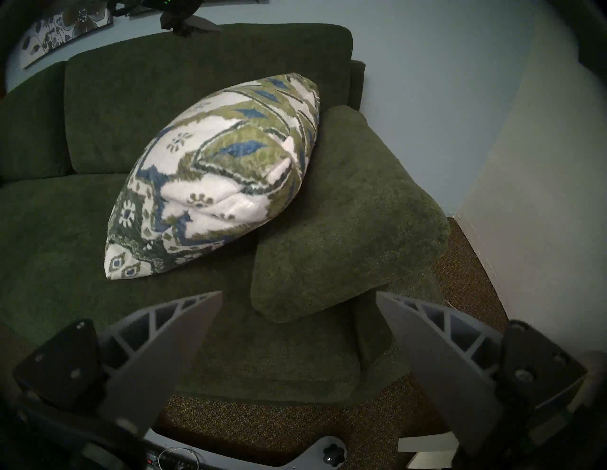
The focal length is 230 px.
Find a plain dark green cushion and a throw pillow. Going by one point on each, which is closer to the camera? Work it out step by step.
Plain dark green cushion: at (359, 227), depth ≈ 26.4 cm
Throw pillow: at (224, 169), depth ≈ 23.9 cm
Compare the depths: 23.9 < 26.4
Closer to the camera: throw pillow
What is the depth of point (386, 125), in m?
1.064
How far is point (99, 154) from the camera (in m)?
0.678
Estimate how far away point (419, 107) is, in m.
0.992
